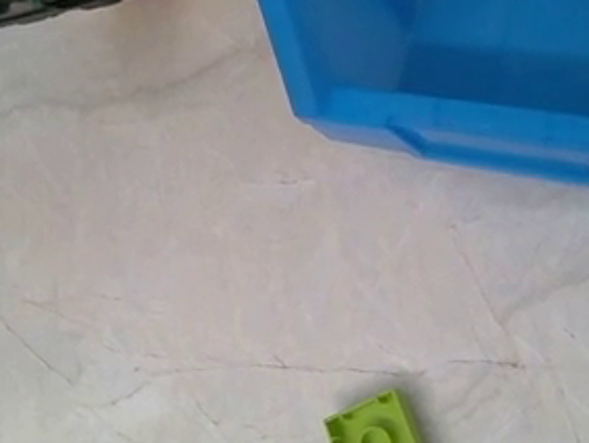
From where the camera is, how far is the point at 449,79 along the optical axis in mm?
338

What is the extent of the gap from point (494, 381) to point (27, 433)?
228 millimetres

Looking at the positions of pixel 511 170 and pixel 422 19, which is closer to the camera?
pixel 511 170

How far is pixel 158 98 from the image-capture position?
414 mm

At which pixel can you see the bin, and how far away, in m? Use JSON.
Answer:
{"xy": [534, 133], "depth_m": 0.262}

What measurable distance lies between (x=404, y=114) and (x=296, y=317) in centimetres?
10.9

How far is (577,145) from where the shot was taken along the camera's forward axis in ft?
0.835

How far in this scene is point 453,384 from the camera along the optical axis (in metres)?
0.314

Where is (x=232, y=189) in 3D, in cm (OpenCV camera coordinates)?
(-2.9, -1.5, 38.0)

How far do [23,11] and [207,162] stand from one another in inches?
4.25

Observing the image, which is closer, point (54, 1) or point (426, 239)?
point (426, 239)

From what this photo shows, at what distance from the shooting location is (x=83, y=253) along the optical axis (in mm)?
413

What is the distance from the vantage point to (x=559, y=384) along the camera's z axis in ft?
0.973

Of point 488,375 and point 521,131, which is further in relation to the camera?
point 488,375

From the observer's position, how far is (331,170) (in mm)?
358

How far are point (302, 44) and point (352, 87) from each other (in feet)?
0.090

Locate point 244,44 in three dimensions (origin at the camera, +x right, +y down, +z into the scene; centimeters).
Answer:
(-2.4, -8.7, 39.6)

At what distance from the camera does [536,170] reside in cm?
28.8
